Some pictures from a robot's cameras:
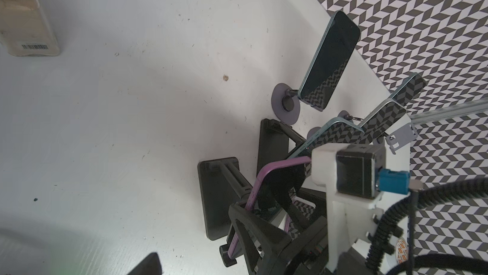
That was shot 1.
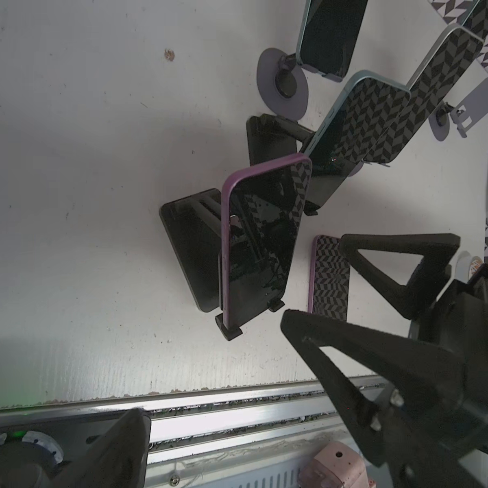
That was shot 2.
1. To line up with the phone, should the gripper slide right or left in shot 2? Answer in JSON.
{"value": "right"}
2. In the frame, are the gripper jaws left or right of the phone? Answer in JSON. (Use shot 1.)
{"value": "left"}
